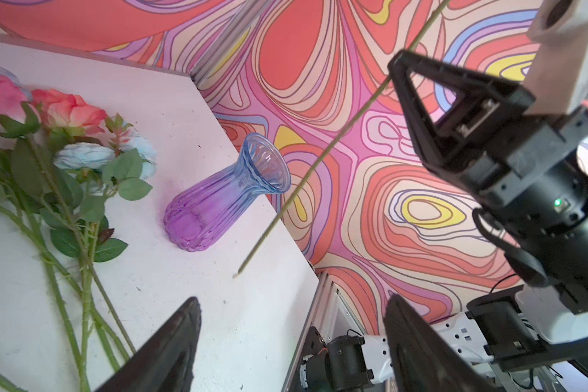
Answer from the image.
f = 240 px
From the camera's view, which side of the purple vase should I push, left or right, to slide it toward the pale pink rose @ column 66, row 111?
=> right
For a loop over y counting up from 0 in top-left-origin pixel coordinates, which is reached first, the purple vase or the pale pink rose @ column 66, row 111?
=> the pale pink rose
Should a hand pushing the pale pink rose @ column 66, row 111 toward the gripper rest on its left side, camera's view?
=> yes
If you rotated this photo by 180 degrees, would the purple vase be the lower of the two, compared with the pale pink rose @ column 66, row 111?
=> no
Would shifting the gripper slightly leftward, as seen by the camera, bring it nearer to the purple vase?
=> yes
